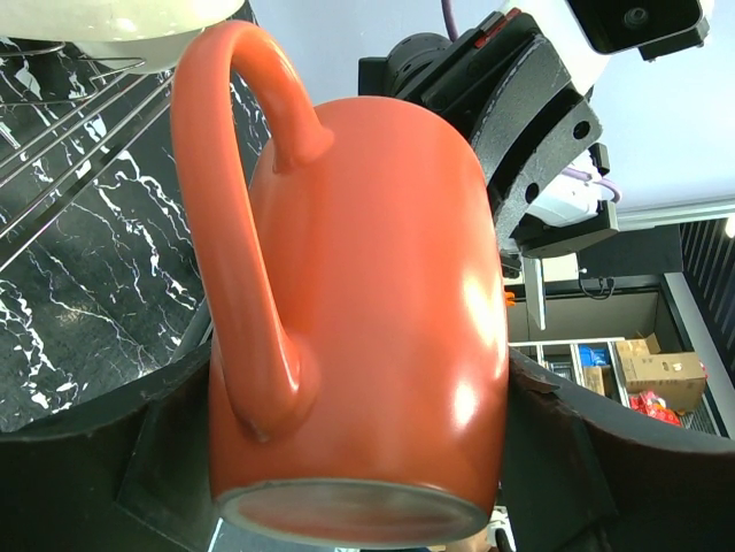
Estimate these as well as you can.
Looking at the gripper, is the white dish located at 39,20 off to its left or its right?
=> left
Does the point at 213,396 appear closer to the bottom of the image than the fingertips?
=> yes
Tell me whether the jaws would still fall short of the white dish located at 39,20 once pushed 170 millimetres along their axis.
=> no
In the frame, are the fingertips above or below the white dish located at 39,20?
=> below
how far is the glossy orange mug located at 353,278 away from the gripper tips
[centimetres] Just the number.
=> 6.2
